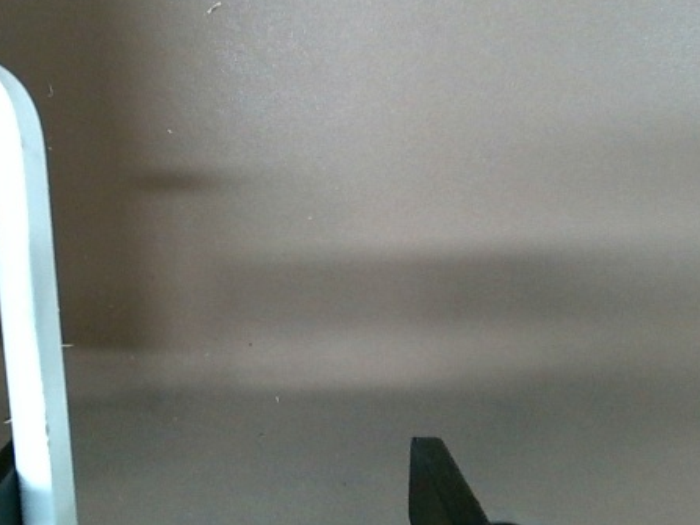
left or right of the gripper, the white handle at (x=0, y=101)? left
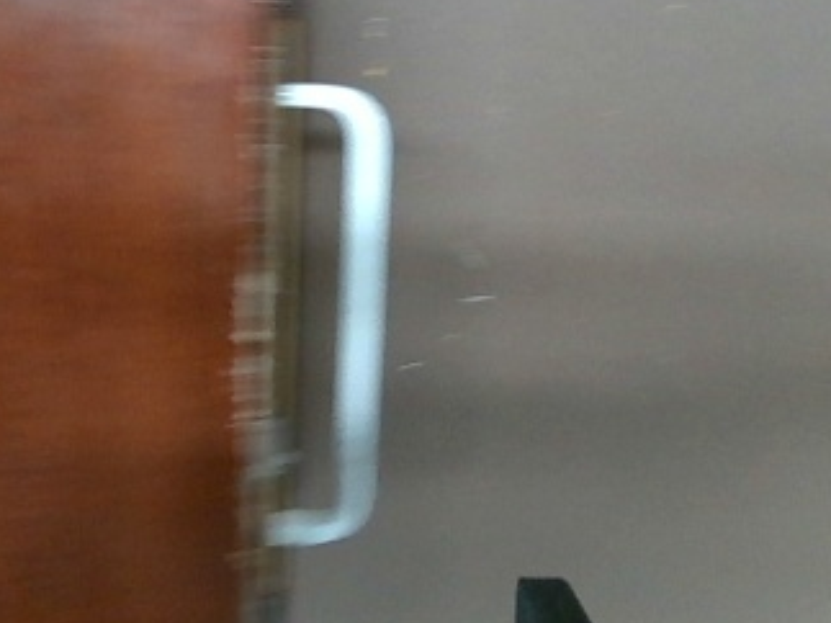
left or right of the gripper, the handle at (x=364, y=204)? right
